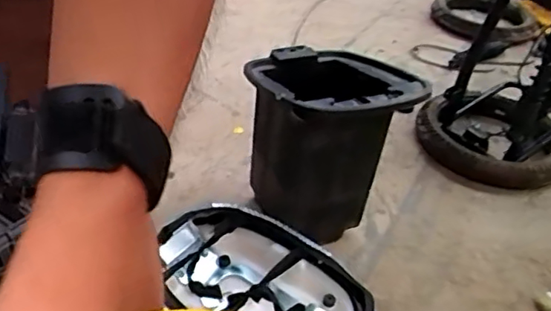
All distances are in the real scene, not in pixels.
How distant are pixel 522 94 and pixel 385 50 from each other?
484mm

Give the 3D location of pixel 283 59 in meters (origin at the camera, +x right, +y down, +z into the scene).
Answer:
(0.014, -0.169, 1.002)

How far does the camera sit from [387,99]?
33.71 inches

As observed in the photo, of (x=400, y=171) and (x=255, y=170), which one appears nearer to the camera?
(x=255, y=170)

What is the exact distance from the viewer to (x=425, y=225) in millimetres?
1116

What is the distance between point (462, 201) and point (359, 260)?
33.8 centimetres

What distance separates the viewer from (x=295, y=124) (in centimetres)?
90.5

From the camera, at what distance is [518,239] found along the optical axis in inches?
45.27

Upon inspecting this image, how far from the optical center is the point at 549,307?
998mm

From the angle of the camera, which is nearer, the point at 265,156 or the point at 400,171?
the point at 265,156

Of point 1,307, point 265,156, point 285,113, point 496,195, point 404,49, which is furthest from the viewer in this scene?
point 404,49

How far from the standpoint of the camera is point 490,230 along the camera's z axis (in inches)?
45.61

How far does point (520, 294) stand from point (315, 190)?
43.5cm

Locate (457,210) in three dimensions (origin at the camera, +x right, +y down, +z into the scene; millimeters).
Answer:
(389, 119, 1212)

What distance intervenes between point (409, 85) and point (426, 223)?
36.3 cm

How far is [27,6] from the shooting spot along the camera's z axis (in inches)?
16.07

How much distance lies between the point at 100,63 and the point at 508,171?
1074 millimetres

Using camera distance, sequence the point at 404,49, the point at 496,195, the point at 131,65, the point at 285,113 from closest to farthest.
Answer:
1. the point at 131,65
2. the point at 285,113
3. the point at 496,195
4. the point at 404,49

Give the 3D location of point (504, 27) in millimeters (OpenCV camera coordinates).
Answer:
(655, -364, 1615)

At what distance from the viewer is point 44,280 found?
203 millimetres

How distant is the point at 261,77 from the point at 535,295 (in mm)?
630

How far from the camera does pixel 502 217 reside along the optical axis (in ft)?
3.907
